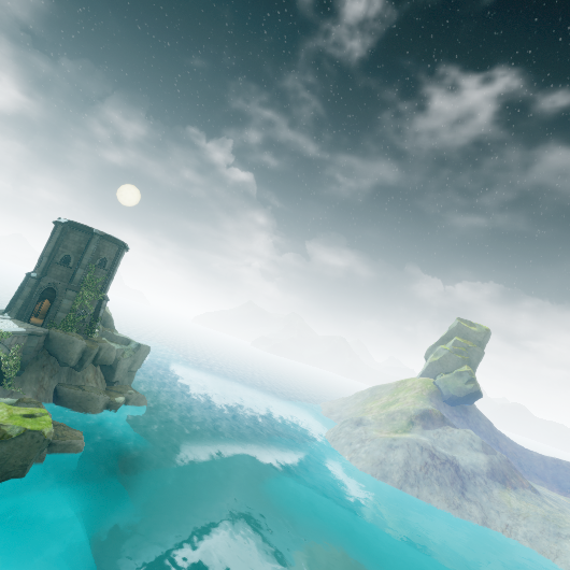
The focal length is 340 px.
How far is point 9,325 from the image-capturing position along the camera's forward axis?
26.4 meters

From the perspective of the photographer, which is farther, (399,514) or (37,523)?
(399,514)

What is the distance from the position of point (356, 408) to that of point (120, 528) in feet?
164

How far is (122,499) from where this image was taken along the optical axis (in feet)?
83.4

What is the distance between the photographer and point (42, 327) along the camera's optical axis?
30.3m

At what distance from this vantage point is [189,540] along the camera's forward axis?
28.4m

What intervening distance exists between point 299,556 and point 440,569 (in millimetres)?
10887

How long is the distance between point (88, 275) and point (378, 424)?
3958cm

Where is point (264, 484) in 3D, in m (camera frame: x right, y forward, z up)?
(-2.24, 36.99, -20.67)

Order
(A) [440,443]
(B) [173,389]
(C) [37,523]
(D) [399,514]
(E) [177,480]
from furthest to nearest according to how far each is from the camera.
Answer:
1. (B) [173,389]
2. (A) [440,443]
3. (E) [177,480]
4. (D) [399,514]
5. (C) [37,523]

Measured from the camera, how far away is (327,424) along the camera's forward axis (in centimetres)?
6312

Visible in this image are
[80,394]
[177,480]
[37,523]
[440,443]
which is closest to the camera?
[37,523]

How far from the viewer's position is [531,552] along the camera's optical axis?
105ft

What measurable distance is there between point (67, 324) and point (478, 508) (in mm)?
43013

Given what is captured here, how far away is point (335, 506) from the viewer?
113ft

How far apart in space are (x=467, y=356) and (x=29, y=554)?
68626 millimetres

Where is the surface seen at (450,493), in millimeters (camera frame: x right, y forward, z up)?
(16624, 36378, -20953)

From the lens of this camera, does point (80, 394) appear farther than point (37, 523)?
Yes

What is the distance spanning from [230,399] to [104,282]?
160ft

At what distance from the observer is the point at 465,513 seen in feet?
114

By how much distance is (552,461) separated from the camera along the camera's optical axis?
5681cm

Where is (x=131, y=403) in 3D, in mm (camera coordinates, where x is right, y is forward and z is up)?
(-15091, 34206, -11621)

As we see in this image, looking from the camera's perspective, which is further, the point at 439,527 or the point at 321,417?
the point at 321,417
